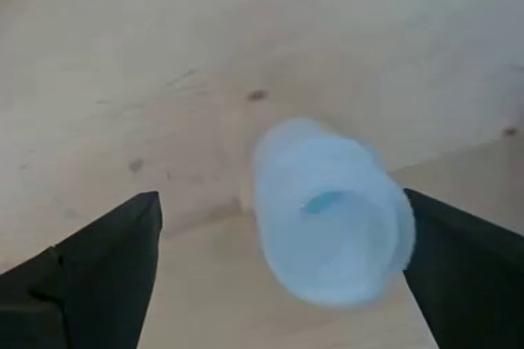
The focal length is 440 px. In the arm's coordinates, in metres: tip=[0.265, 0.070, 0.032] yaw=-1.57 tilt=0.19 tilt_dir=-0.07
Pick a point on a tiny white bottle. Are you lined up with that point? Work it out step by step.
Tiny white bottle: at (330, 203)
Going straight down, the gripper lands at: (276, 204)
Gap right in the image: about 0.011 m
Gap up in the image: about 0.003 m
Image right, in the arm's axes = (cos(yaw), sin(yaw)) = (cos(-1.57), sin(-1.57)) = (0.001, -1.000)
Image up, in the arm's axes = (-sin(yaw), cos(yaw)) = (1.000, 0.001)
Move = gap right * image right + gap up * image up = 0.011 * (0.001, -1.000) + 0.003 * (1.000, 0.001) = (0.003, -0.011) m
Target = tip + move = (0.265, 0.070) + (0.003, -0.011) = (0.268, 0.059) m
Distance to move = sqrt(0.003^2 + (-0.011)^2) = 0.011 m
Lined up (within 0.02 m)? 0.011 < 0.02, so yes
